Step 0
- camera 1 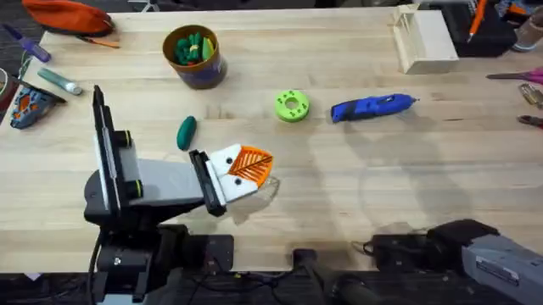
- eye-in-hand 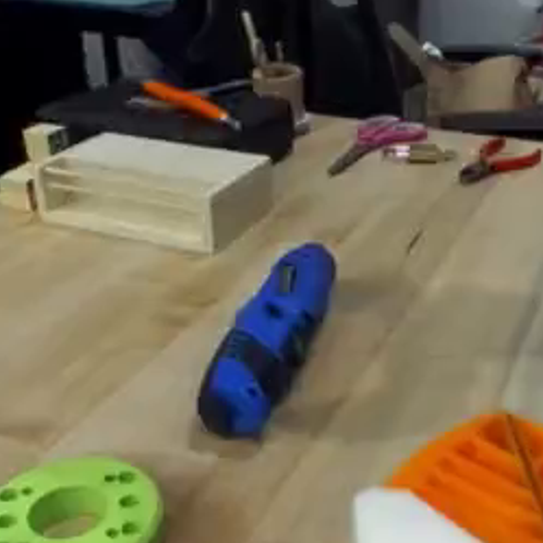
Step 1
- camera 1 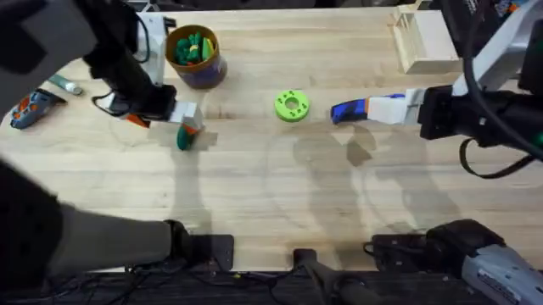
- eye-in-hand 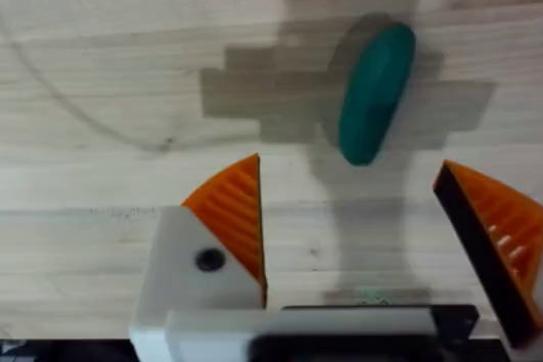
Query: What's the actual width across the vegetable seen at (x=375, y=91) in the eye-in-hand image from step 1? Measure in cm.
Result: Roughly 3.0 centimetres.
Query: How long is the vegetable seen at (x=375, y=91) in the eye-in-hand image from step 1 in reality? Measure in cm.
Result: Looks like 8.0 centimetres.
